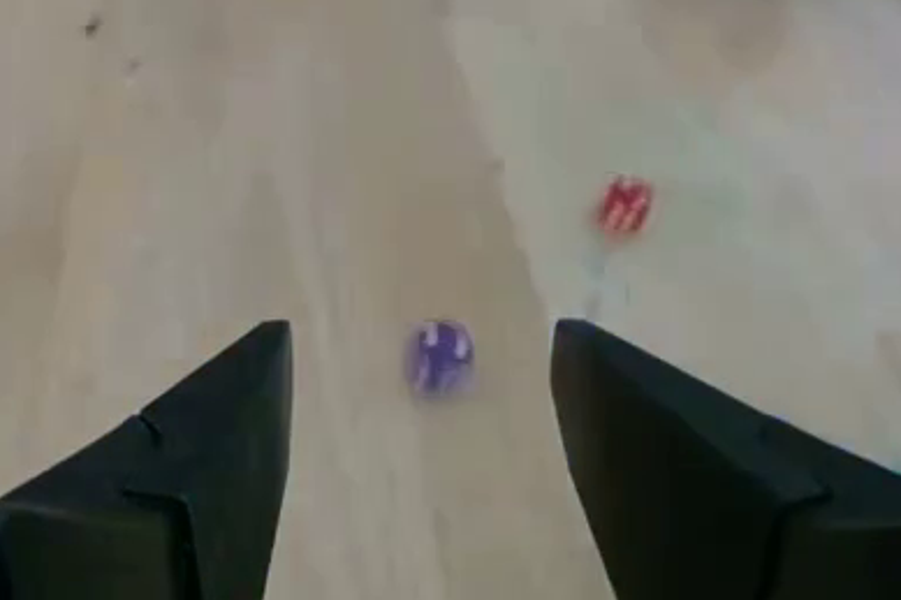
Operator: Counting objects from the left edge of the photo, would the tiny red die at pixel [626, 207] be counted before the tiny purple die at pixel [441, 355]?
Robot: no
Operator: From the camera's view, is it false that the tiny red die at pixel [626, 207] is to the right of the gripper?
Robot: no
